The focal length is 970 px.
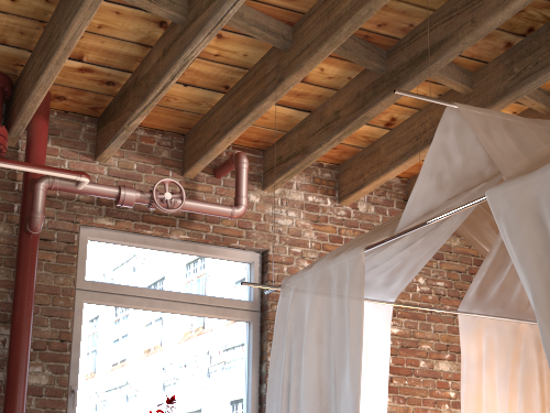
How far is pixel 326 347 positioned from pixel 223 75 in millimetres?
1935

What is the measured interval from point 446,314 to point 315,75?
224 cm

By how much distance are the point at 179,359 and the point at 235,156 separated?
1.31 m

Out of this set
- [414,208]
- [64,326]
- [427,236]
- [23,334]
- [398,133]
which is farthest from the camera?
[398,133]

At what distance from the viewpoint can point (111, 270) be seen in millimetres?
5964

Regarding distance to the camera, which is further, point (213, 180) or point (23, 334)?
point (213, 180)

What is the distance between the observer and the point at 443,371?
681 centimetres

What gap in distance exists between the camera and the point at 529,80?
522cm

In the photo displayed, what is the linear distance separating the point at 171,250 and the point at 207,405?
3.32 ft

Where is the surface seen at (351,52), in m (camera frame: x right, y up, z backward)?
(0.40, 0.81, -5.20)

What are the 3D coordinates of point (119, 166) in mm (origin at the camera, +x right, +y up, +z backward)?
(-980, 248, -6080)

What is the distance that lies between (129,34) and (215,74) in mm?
626

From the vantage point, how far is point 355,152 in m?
6.66

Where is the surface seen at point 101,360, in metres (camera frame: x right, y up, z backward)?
(-1.04, -0.93, -5.77)

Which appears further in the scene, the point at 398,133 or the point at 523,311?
the point at 398,133

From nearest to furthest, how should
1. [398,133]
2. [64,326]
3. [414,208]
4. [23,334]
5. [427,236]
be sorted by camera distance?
1. [414,208]
2. [427,236]
3. [23,334]
4. [64,326]
5. [398,133]

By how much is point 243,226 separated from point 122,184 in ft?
2.82

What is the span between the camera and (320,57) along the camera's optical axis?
4.91m

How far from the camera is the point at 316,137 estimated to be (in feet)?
19.6

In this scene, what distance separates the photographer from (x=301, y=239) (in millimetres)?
6572

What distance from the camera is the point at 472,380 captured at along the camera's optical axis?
531 cm

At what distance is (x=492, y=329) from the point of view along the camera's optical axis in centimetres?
545

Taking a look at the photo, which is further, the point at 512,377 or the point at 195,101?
the point at 195,101
